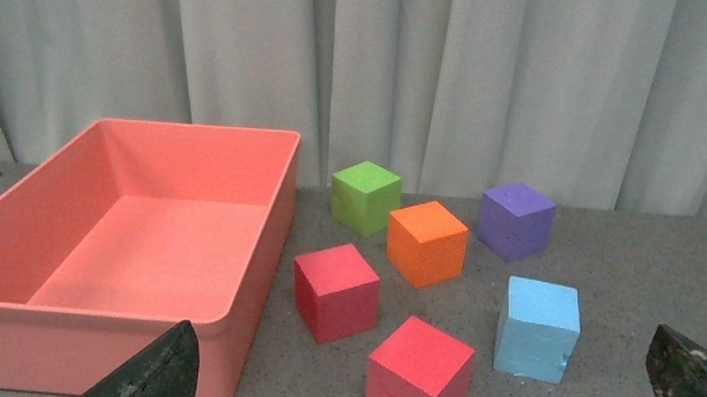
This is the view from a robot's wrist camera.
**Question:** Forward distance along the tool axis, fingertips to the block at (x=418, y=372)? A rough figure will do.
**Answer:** 8 inches

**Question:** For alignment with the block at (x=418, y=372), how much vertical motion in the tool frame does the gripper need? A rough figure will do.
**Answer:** down by 8 inches

